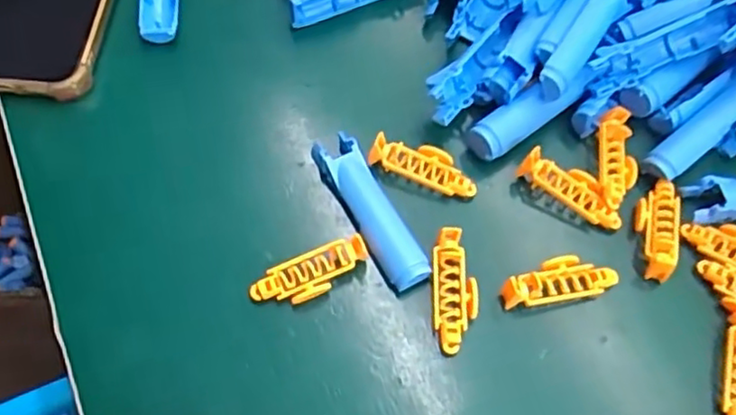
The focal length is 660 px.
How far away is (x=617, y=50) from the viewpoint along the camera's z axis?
0.298 m

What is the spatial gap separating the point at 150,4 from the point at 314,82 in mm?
90

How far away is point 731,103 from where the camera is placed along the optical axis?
0.980 feet

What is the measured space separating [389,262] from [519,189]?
0.078 m

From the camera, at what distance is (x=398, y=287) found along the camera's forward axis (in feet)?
0.869

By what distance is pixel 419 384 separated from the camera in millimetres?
254

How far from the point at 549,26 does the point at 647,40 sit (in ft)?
0.144

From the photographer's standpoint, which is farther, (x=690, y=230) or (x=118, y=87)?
(x=118, y=87)

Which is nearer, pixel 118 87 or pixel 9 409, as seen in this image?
pixel 9 409

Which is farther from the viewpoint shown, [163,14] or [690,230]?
[163,14]

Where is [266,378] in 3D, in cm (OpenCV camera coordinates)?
(-3.9, 6.6, 25.4)

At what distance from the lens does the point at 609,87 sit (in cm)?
30.3

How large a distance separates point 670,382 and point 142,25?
0.286 m

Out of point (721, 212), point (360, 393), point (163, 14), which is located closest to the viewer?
point (360, 393)

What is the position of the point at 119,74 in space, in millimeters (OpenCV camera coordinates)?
(-124, -66, 329)

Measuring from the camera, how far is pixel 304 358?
0.257 meters

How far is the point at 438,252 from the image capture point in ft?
0.881

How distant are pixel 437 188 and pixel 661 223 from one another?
0.096 m

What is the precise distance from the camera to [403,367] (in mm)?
257

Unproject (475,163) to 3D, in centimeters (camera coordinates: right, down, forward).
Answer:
(5.1, -2.1, 31.1)

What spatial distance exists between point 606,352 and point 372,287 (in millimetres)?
97

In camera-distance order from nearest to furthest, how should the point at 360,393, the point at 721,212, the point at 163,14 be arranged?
the point at 360,393 → the point at 721,212 → the point at 163,14

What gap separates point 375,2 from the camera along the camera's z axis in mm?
353
